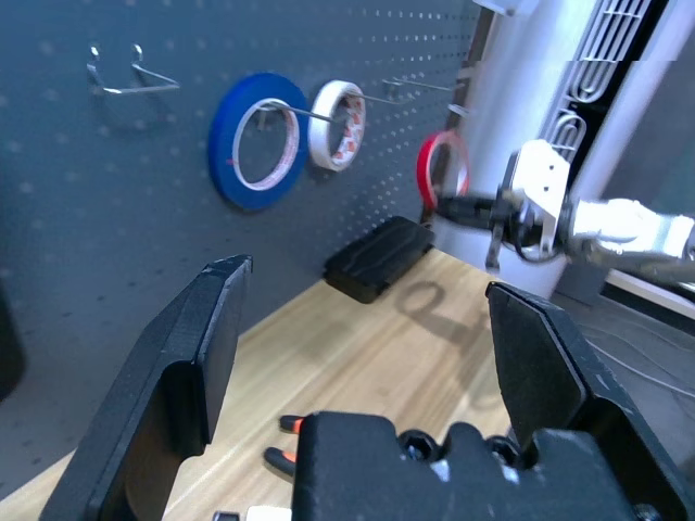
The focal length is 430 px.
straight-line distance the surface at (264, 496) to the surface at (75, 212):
10.2 inches.
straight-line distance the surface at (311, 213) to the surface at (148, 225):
8.0 inches.
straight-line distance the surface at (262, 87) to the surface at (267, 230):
5.6 inches.
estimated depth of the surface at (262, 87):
13.7 inches.
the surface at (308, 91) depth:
16.2 inches.
